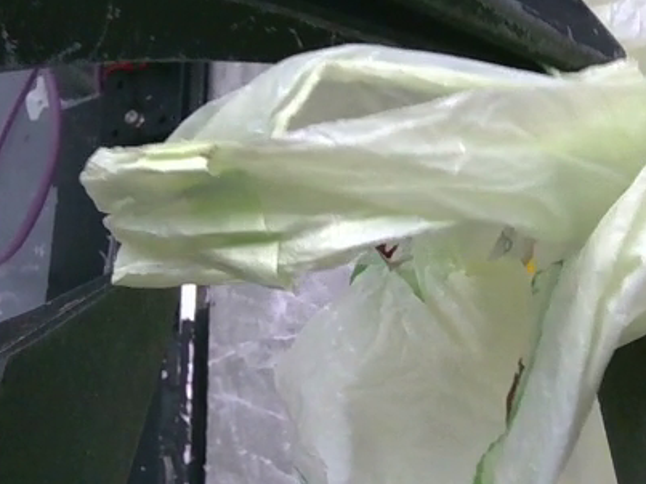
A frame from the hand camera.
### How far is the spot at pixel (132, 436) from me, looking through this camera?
5.4in from the camera.

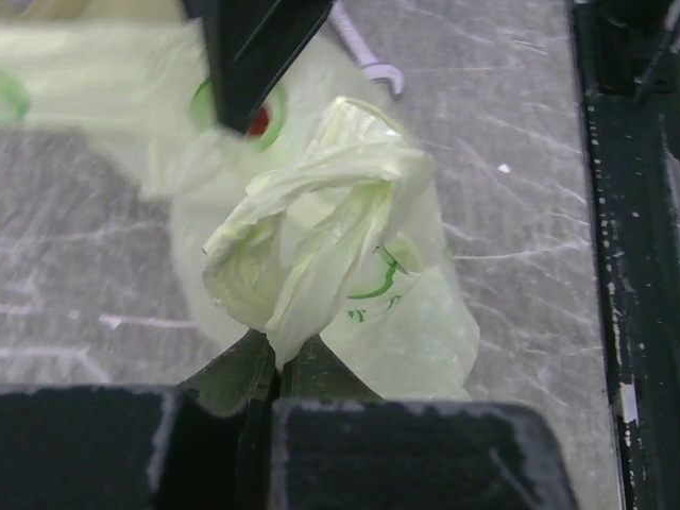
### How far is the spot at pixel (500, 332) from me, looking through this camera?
15.5in from the camera.

